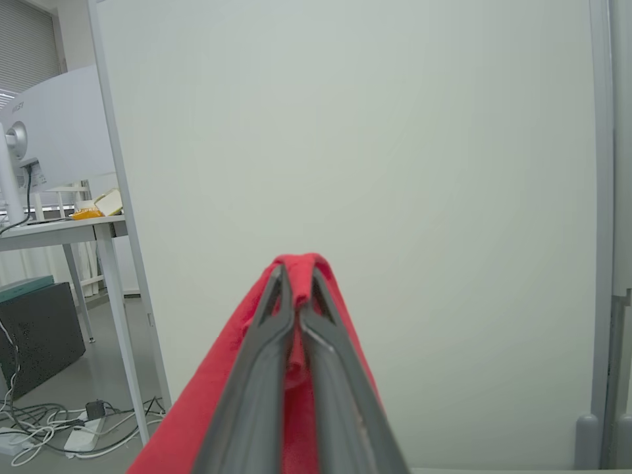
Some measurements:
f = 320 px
shallower of the point at column 422, row 39 and the point at column 32, row 328: point at column 422, row 39
the point at column 125, row 40 ↔ the point at column 218, row 321 distance (centimeters): 65
the point at column 465, row 66 → the point at column 126, row 41 length (centimeters): 69
straight-line distance the point at column 32, row 328 to the point at column 422, row 39 (centimeters): 172
